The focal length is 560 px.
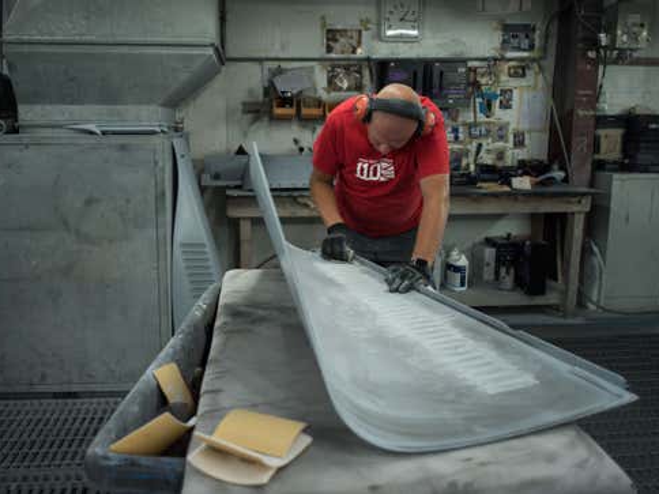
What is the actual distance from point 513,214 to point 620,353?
60.4 inches

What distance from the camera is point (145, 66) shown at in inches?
95.3

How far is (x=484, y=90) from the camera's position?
397 cm

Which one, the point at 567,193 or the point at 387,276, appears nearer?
the point at 387,276

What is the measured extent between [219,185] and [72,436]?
72.0 inches

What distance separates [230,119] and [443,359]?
3130 millimetres

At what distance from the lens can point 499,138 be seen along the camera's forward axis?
4073 millimetres

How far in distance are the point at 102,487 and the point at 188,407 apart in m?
0.22

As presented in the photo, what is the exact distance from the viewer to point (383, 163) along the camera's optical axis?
2.05 metres

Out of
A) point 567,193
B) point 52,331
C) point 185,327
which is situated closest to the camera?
point 185,327

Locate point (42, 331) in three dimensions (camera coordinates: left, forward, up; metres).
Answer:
(1.27, 2.39, -0.37)

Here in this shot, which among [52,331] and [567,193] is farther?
[567,193]

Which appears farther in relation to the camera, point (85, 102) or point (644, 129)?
point (644, 129)

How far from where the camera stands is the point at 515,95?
4.04 meters

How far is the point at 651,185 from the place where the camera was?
148 inches

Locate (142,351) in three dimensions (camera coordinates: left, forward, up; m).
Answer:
(0.85, 2.47, -0.47)

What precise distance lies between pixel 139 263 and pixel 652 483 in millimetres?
2073

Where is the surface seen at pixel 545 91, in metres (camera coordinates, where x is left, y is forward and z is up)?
(-1.53, 4.08, 1.11)

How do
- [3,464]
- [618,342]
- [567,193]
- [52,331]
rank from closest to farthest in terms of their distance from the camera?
[3,464], [52,331], [618,342], [567,193]

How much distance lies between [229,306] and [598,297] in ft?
11.1

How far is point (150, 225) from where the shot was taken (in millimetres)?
2421

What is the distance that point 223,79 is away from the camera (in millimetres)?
3705

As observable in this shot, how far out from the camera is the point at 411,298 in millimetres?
1292
